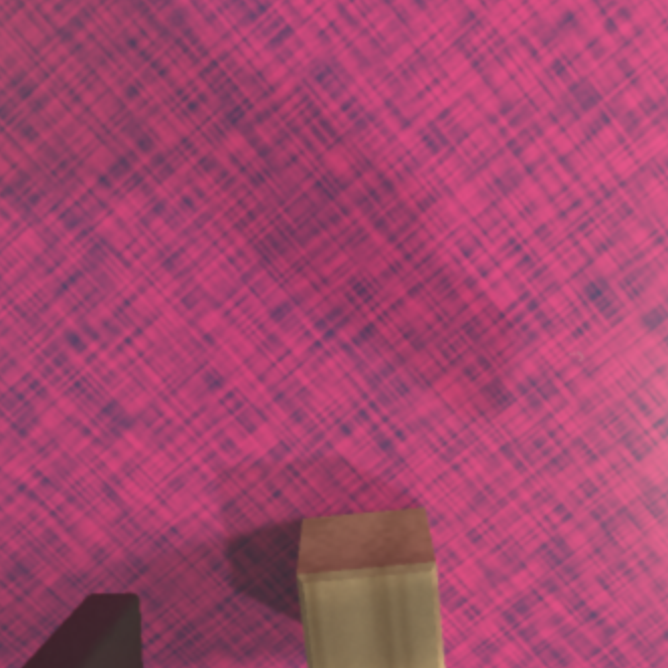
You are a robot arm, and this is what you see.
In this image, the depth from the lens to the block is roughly 0.169m.
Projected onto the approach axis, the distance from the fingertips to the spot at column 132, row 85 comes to 0.036m.
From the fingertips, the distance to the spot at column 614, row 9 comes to 0.130m.
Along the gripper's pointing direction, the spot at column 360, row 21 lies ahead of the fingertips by 0.036m.
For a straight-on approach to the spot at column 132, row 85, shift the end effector 0.067m to the left and 0.104m up.
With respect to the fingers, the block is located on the left.
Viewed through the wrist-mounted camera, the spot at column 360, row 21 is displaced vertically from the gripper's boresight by 0.117m up.
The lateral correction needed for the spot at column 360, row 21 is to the left.
